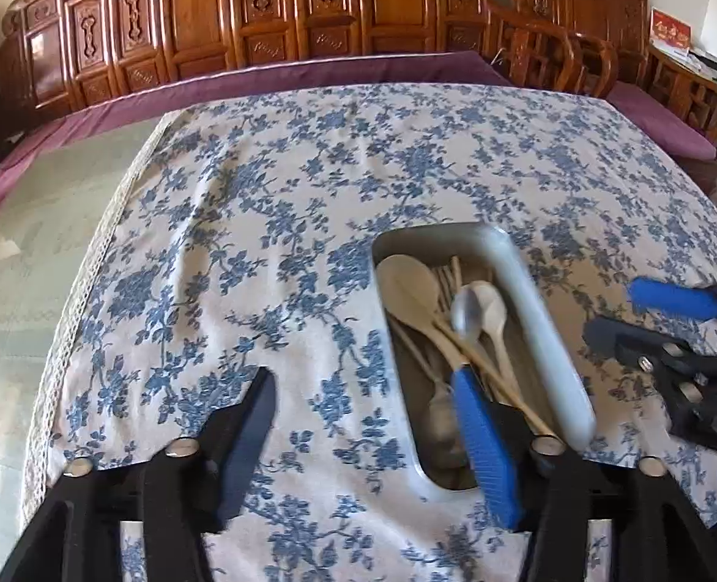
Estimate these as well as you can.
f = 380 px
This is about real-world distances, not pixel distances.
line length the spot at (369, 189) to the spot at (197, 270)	21.3 cm.
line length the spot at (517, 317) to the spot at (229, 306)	25.8 cm.
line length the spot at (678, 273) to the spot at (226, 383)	51.9 cm.
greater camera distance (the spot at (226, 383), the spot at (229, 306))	The spot at (229, 306).
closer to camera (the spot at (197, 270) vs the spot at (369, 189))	The spot at (197, 270).
